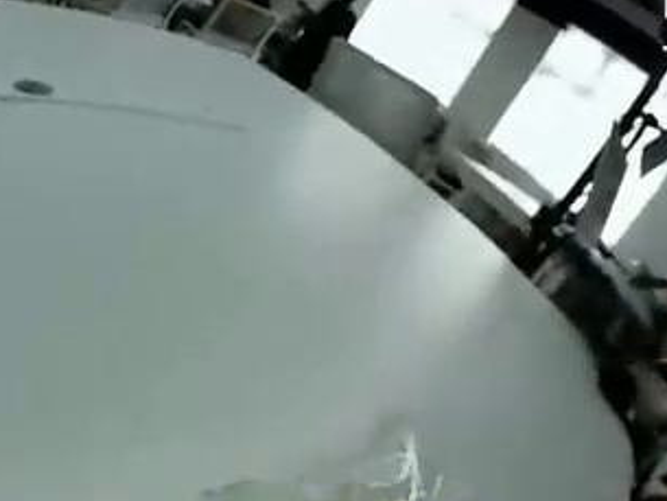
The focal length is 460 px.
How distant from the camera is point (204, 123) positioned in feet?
1.534

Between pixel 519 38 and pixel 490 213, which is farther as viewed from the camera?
pixel 519 38

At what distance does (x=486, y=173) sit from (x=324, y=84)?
49.43 inches

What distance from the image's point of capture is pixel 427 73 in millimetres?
4878

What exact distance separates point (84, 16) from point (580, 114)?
4.588m

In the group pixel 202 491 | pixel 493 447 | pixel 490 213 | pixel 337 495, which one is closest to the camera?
pixel 202 491

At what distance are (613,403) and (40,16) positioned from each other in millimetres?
1050

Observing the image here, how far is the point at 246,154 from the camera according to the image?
45.4cm

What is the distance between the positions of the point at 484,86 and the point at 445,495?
16.455ft

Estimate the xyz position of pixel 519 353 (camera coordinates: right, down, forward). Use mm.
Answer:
(192, 97, 437)

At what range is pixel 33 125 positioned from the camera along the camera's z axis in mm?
283

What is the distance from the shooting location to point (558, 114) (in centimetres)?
419.9

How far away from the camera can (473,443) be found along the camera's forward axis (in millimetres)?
261

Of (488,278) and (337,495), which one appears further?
(488,278)

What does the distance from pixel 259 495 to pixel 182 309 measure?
100 mm

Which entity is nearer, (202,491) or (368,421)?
(202,491)

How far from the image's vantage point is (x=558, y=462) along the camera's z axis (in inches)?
12.07

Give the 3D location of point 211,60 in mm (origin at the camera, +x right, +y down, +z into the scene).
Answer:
(-226, -384, 842)

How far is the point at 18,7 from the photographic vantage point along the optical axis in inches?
23.41

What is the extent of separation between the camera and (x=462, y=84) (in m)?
4.695

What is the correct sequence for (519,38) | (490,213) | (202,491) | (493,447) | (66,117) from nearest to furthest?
(202,491) → (493,447) → (66,117) → (490,213) → (519,38)

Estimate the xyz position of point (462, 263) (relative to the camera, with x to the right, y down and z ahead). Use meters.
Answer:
(0.162, 0.013, 0.567)

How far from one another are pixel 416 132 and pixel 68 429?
153.4 cm
